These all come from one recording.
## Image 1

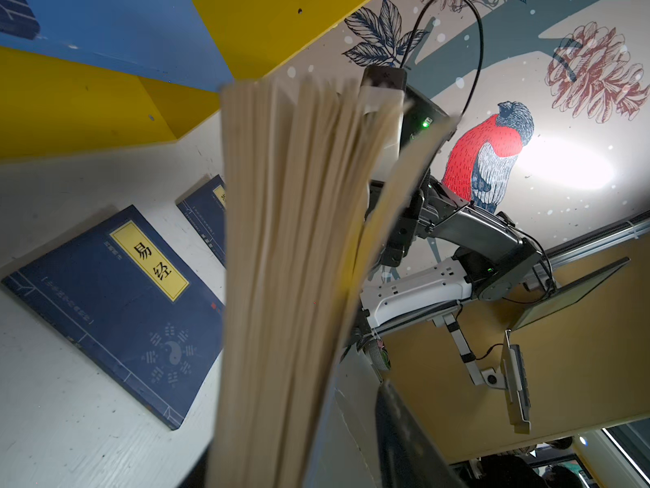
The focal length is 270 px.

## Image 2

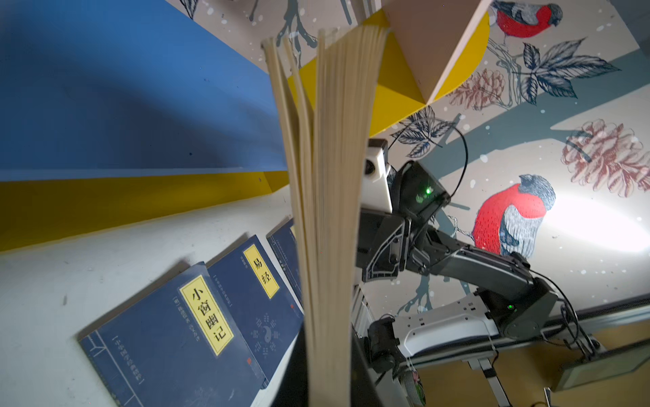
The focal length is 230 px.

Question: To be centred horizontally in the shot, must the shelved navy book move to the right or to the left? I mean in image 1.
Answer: right

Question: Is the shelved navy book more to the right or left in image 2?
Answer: left

